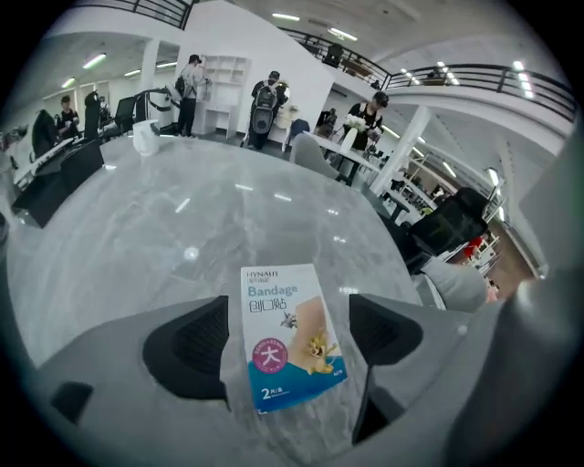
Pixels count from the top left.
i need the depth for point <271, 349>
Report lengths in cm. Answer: The camera is 10.9 cm from point <271, 349>.
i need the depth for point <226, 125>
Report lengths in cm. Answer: The camera is 285.5 cm from point <226, 125>.
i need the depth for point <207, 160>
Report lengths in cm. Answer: The camera is 31.3 cm from point <207, 160>.
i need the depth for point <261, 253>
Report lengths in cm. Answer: The camera is 18.5 cm from point <261, 253>.
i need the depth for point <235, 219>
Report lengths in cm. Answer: The camera is 21.1 cm from point <235, 219>.
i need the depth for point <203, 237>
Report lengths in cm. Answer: The camera is 17.0 cm from point <203, 237>.
